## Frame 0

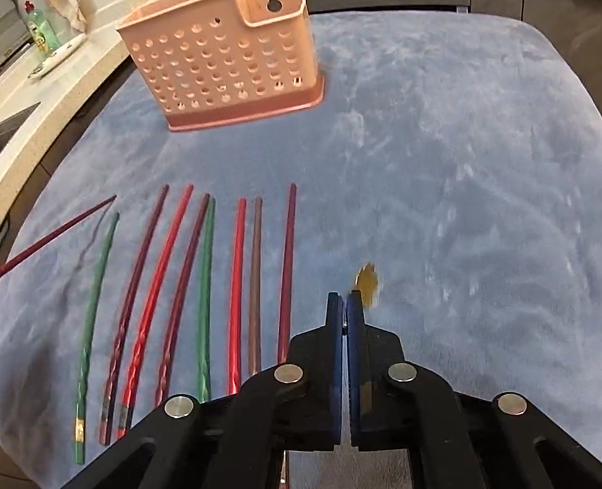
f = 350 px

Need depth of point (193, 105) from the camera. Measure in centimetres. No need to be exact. 35cm
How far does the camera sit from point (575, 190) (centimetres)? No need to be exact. 22cm
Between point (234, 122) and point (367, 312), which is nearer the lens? point (367, 312)
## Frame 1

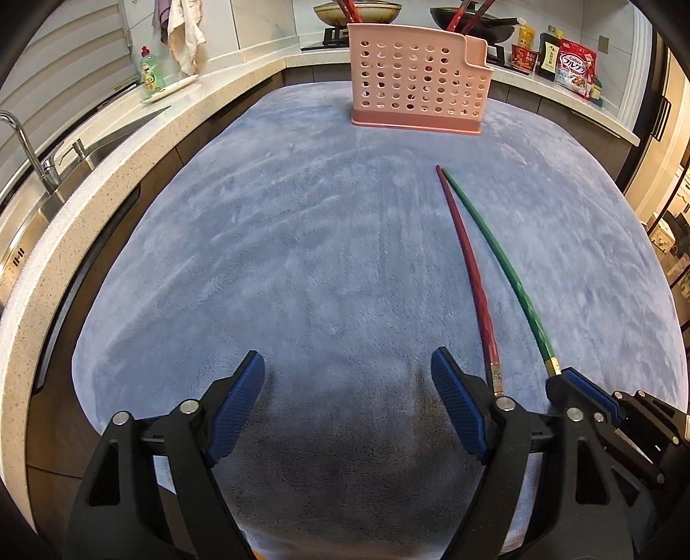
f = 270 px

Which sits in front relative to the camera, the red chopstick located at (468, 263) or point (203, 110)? the red chopstick located at (468, 263)
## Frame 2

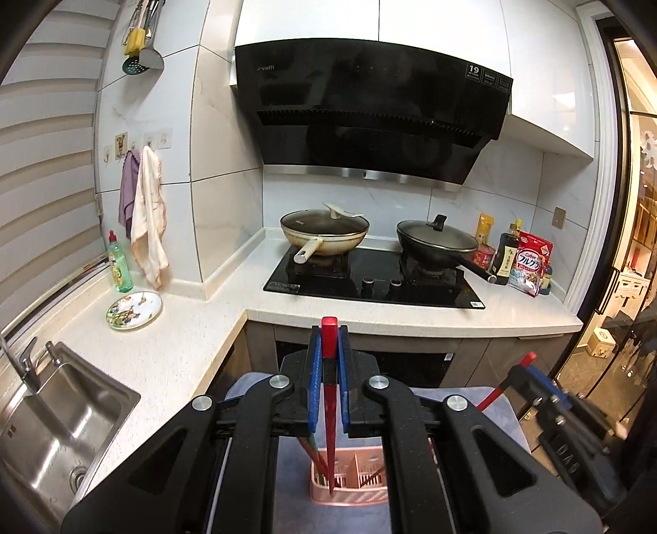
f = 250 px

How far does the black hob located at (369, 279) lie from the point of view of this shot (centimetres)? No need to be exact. 82cm
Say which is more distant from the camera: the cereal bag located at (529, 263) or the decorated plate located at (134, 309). the cereal bag
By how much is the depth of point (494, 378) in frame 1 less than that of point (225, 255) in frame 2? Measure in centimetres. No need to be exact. 71cm
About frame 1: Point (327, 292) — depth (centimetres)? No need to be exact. 17cm
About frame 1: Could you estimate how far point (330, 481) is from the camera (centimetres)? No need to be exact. 11cm
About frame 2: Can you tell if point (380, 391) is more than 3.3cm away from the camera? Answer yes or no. yes
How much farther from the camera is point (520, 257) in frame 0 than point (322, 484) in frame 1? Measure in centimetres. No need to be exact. 10cm
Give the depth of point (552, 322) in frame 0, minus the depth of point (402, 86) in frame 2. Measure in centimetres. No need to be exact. -42cm
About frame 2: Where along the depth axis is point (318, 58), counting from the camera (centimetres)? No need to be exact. 56cm
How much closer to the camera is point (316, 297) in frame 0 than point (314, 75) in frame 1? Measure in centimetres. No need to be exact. 38cm
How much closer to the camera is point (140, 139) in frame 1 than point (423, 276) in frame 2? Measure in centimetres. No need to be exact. 66cm
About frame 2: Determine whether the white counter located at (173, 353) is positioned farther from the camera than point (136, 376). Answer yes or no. yes
